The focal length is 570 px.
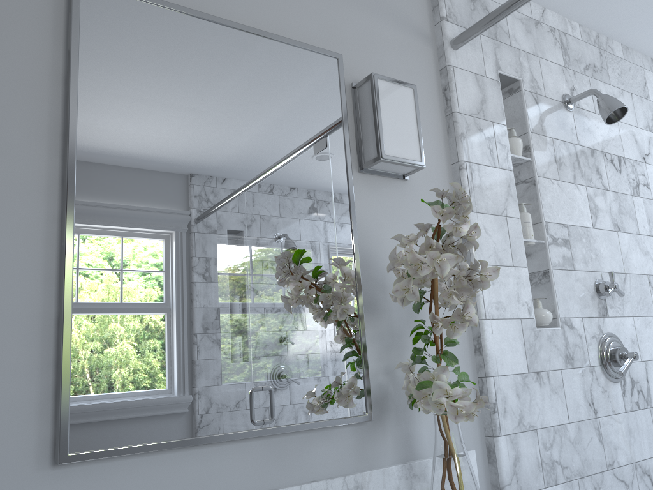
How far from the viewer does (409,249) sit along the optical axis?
4.08 ft

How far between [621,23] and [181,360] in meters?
5.74

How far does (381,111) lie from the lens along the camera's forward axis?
1520 mm

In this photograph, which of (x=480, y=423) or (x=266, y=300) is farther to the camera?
(x=480, y=423)

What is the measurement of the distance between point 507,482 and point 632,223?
3.84 metres

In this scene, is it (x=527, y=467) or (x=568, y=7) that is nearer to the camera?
(x=527, y=467)

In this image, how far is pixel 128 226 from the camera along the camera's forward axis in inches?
44.8

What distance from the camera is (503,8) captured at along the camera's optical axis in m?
1.66

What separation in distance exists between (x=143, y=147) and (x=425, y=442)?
1.00m

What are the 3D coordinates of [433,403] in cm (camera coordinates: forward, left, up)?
(119, -22, -33)

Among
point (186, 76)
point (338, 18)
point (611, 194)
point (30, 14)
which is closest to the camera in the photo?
point (30, 14)

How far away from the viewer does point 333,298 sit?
1378 millimetres

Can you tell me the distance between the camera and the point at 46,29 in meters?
1.16

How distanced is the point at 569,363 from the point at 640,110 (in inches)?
101

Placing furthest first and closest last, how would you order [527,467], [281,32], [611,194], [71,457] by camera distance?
[611,194], [527,467], [281,32], [71,457]

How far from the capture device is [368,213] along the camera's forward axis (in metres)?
1.53

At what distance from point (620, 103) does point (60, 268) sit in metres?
5.01

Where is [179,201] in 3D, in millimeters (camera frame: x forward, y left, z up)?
(1210, 315, 92)

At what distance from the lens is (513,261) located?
482cm

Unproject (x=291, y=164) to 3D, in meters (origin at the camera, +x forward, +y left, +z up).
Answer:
(1.39, 0.09, 0.20)

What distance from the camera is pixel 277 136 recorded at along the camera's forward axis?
1390 mm

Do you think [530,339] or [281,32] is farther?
[530,339]

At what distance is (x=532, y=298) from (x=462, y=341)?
10.6 ft
